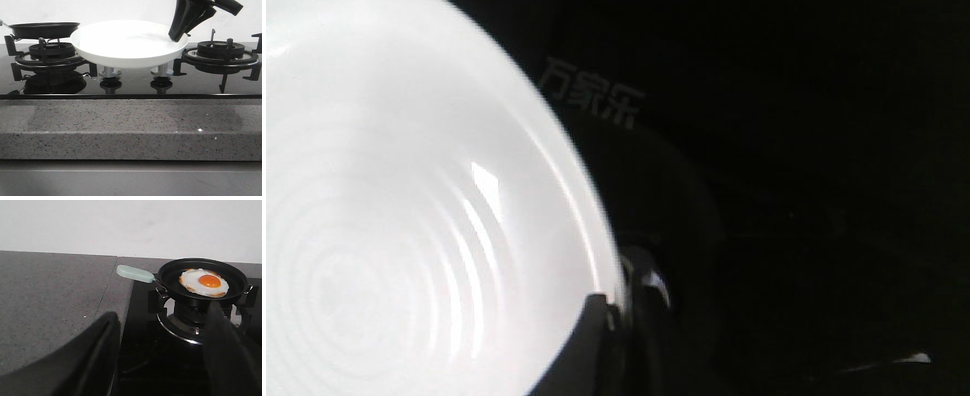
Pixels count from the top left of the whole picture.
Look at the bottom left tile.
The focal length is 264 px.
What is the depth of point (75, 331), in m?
0.467
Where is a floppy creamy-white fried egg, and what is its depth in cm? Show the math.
Location: (205, 282)
Edges: (180, 276), (228, 289)
Size in pixels = sqrt((228 - 180)^2 + (289 - 276)^2) = 50 px
True size ≈ 9.4 cm
Depth = focal length * true size / size in pixels = 264 * 9.4 / 50 = 49.6 cm
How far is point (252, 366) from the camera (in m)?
0.077
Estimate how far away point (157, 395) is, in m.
0.359
